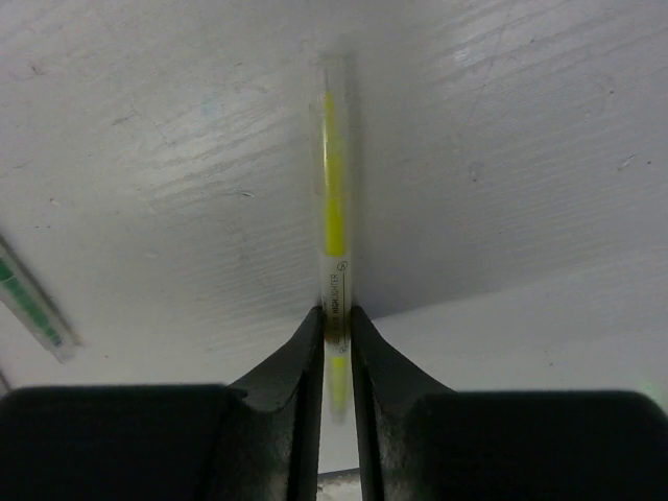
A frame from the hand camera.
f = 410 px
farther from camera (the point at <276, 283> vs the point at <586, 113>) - The point at <276, 283>.
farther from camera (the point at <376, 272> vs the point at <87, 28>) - The point at <376, 272>.
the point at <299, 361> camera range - 92 millimetres.
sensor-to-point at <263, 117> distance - 103 millimetres.
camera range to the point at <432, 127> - 103 millimetres.
